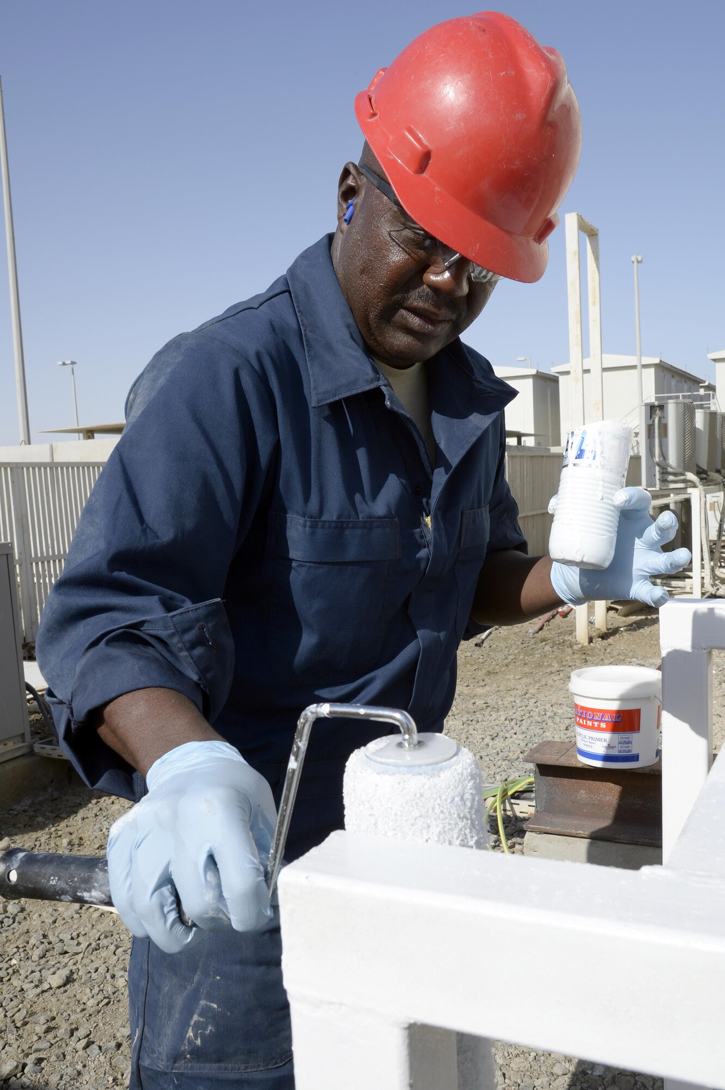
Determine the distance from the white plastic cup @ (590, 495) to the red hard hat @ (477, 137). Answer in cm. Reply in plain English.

About 34.1 centimeters apart.

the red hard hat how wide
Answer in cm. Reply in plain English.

It's about 24.6 centimeters across.

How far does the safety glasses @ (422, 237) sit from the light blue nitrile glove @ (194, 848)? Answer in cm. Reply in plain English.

Looks like 60.0 centimeters.

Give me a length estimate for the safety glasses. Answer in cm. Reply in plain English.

close to 16.7 centimeters

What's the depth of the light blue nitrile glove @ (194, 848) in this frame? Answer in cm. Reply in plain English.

Depth: 80.3 centimeters.

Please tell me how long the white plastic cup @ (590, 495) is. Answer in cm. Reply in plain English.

It's about 13.7 centimeters long.

